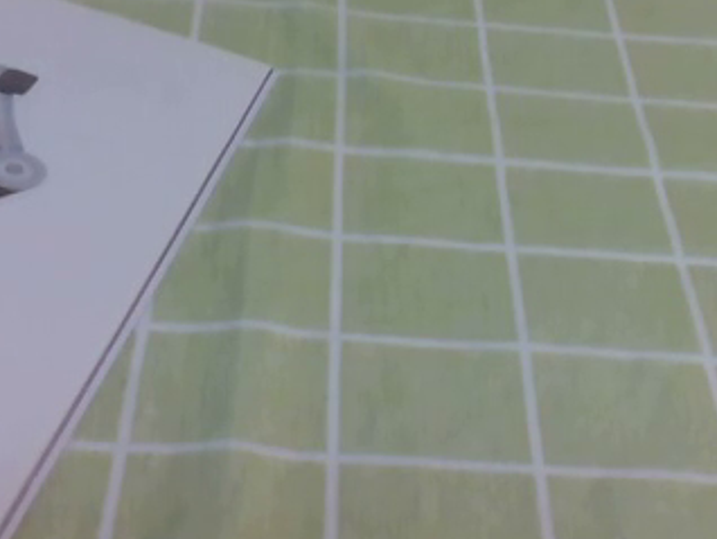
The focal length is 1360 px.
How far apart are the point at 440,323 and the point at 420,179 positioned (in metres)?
0.060

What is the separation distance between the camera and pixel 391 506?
30.3cm

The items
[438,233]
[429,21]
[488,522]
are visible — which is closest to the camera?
[488,522]

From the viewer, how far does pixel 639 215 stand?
1.286 feet

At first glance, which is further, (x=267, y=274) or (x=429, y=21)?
(x=429, y=21)

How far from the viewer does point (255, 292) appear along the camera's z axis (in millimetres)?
350

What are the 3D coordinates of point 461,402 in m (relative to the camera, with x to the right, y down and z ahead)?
(0.025, 0.032, 0.329)

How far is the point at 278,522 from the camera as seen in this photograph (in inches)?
11.66

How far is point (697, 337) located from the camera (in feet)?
1.166

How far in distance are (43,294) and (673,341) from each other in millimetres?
160

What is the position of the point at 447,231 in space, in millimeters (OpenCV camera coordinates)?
(25, -11, 377)

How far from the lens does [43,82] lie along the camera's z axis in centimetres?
40.6

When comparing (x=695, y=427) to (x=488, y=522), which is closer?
(x=488, y=522)

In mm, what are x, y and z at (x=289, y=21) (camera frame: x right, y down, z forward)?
(-23, -82, 450)

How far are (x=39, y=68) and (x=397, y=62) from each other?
0.111 m

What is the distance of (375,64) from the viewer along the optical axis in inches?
17.16

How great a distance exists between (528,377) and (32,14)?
0.666ft

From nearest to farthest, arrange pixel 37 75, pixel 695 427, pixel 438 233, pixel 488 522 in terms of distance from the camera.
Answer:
pixel 488 522, pixel 695 427, pixel 438 233, pixel 37 75

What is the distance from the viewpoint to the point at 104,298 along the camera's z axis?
13.42 inches

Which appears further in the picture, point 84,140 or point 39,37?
point 39,37

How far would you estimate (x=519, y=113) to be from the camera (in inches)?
16.71

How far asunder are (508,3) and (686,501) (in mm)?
219

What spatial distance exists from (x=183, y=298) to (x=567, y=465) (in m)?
0.104
